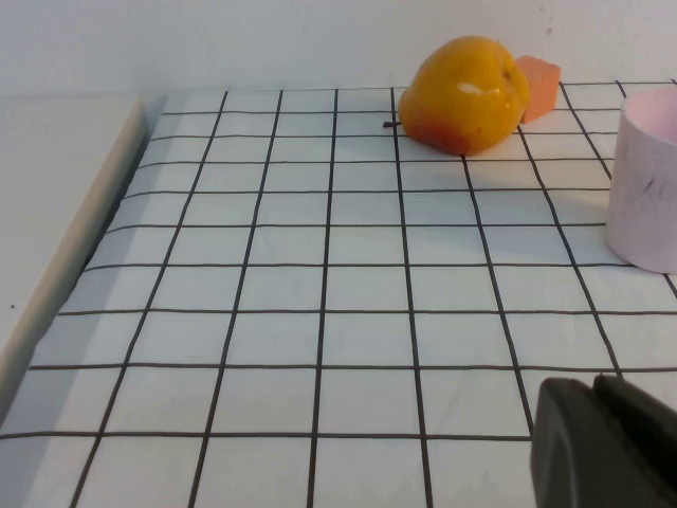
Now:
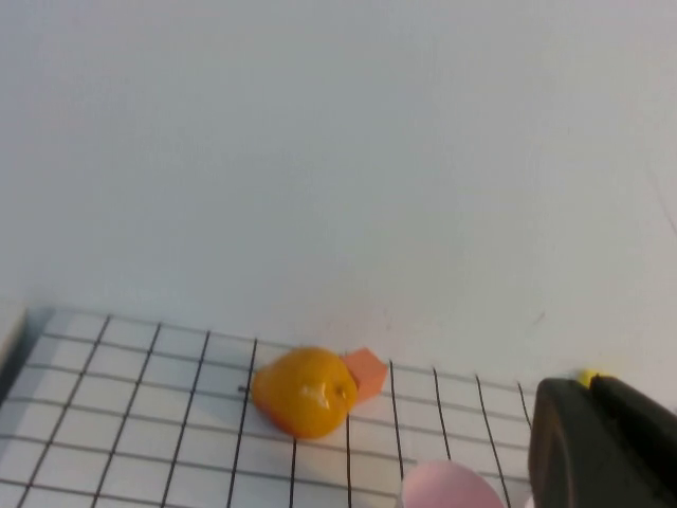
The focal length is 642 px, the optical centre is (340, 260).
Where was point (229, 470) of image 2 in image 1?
[394, 191]
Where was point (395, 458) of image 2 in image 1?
[593, 159]
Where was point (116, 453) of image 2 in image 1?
[265, 192]
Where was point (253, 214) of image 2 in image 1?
out of view
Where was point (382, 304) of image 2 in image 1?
[537, 2]
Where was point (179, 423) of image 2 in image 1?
[326, 162]
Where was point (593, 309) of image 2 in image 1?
out of view
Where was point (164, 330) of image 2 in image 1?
[288, 93]
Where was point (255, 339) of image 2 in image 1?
[391, 87]
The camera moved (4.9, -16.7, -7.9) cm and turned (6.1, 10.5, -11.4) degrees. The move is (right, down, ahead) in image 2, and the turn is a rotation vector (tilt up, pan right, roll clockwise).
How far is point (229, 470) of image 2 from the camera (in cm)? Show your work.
Same point in image 1: (394, 191)
Lens distortion: small
With the camera's turn undone = (394, 191) rotated by (-6.1, -10.5, 11.4) degrees = (282, 260)
Shift in y = 260 - 470 = -210 px
Pixels from centre = 260 - 260 = 0 px
Depth = (focal length * move down - pixels from centre * move ahead) / shift = (642 * (-16.7) - 0 * (-7.9)) / (-210) = (-10721.4 - 0) / (-210) = -10721.4 / (-210) = 51.1 cm
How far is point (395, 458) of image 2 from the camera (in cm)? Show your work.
Same point in image 1: (593, 159)
Lens distortion: small
With the camera's turn undone = (593, 159) rotated by (-6.1, -10.5, 11.4) degrees = (471, 269)
Shift in y = 269 - 458 = -189 px
Pixels from centre = 269 - 260 = 9 px
Depth = (focal length * move down - pixels from centre * move ahead) / shift = (642 * (-16.7) - 9 * (-7.9)) / (-189) = (-10721.4 - (-71.1)) / (-189) = -10650.3 / (-189) = 56.4 cm
